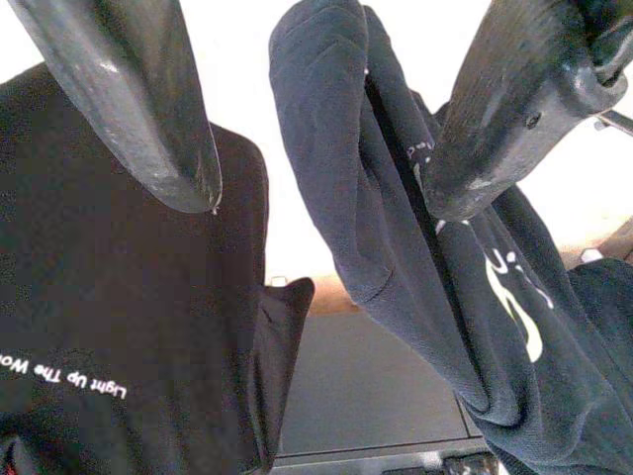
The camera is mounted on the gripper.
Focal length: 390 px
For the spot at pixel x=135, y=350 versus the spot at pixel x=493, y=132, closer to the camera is the spot at pixel x=493, y=132.
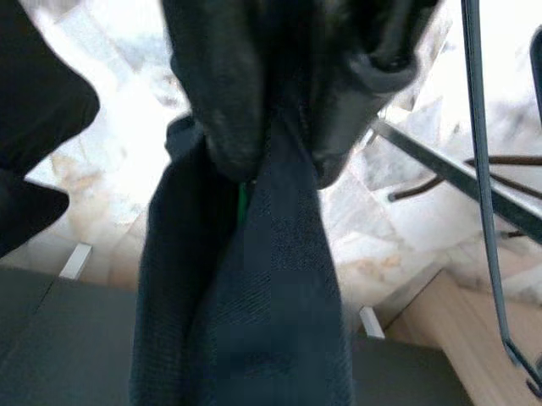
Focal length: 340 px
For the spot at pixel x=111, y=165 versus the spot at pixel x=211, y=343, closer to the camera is the spot at pixel x=211, y=343.
